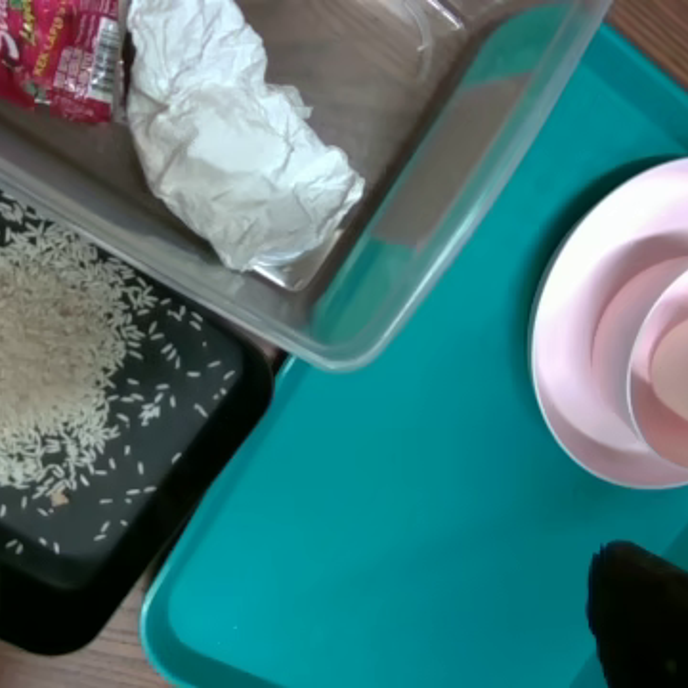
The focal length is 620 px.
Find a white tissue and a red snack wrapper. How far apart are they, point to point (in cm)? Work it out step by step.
White tissue: pixel (262, 188), depth: about 25.8 cm
Red snack wrapper: pixel (46, 50), depth: about 25.7 cm
Offset across the image: about 10.7 cm
Depth offset = 25.8 - 25.7 = 0.1 cm
Distance = sqrt(offset across the image^2 + depth offset^2) = sqrt(10.7^2 + 0.1^2) = 10.7 cm
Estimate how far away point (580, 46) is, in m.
0.216
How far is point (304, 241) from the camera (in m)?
0.278
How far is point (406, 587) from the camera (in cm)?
37.0
